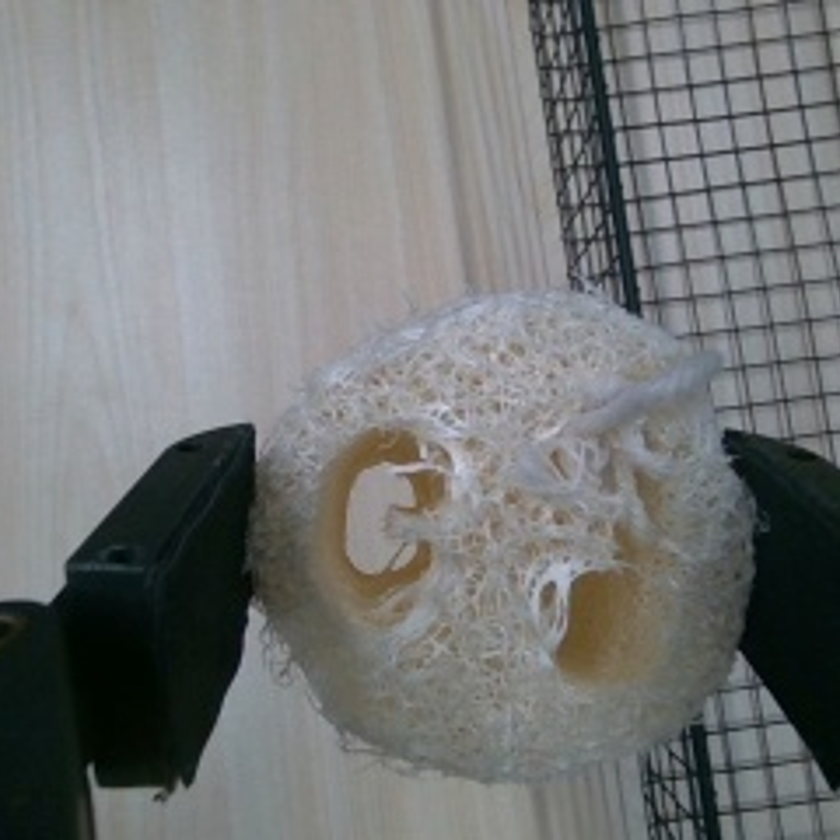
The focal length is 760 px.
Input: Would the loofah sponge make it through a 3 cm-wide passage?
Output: nope
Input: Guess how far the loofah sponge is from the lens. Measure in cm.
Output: 8.3
